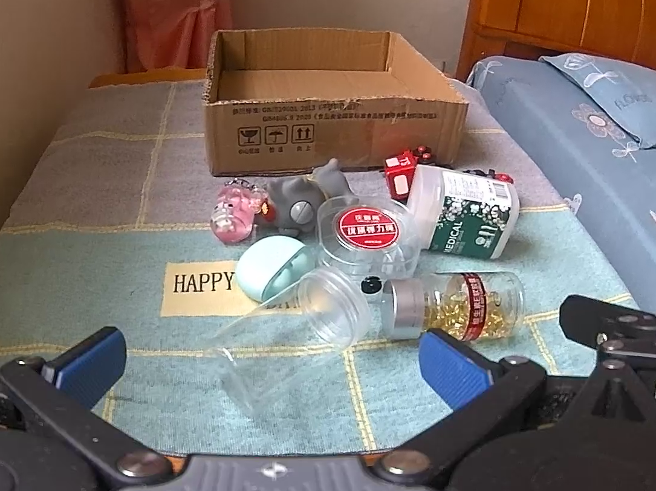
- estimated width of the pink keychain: 3.3 cm
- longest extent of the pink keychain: 5.4 cm
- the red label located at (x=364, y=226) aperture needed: 4.5 cm
